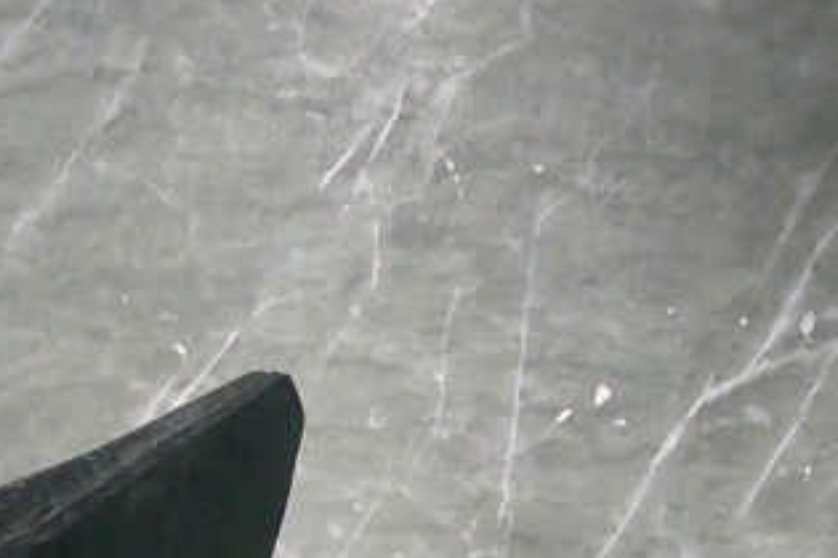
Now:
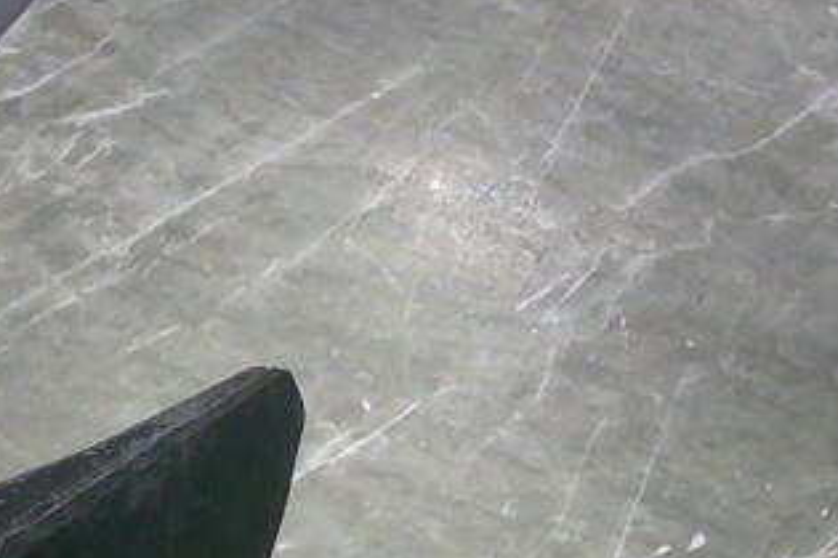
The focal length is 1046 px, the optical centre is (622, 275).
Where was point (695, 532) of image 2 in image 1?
[597, 386]
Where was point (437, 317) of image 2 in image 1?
[230, 224]
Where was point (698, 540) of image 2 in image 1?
[602, 394]
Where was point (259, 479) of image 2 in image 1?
on the gripper
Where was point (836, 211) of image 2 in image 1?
out of view
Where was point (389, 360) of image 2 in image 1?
[190, 290]
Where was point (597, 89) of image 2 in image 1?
out of view
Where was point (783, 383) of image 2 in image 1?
[661, 184]
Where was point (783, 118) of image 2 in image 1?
out of view
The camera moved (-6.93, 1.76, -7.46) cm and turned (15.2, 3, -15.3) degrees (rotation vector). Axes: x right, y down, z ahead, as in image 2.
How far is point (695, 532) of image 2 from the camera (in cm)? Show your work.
Match in image 1: (597, 386)
Lens distortion: small
With the camera's turn undone = (597, 386) rotated by (-15.2, -3, 15.3) degrees = (470, 660)
Disparity in x = 470 − 695 = -225 px
Pixels from centre = 470 − 622 = -152 px
Depth = (focal length × move right − pixels from centre × move ahead) / disparity = (1046 × (-6.93) − (-152) × (-7.46)) / (-225) = (-7248.78 − 1133.92) / (-225) = -8382.7 / (-225) = 37.3 cm
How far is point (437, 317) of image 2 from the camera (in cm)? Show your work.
Match in image 1: (230, 224)
Lens distortion: small
With the camera's turn undone = (230, 224) rotated by (-15.2, -3, 15.3) degrees = (154, 390)
Disparity in x = 154 − 437 = -283 px
Pixels from centre = 154 − 622 = -468 px
Depth = (focal length × move right − pixels from centre × move ahead) / disparity = (1046 × (-6.93) − (-468) × (-7.46)) / (-283) = (-7248.78 − 3491.28) / (-283) = -10740.06 / (-283) = 38.0 cm
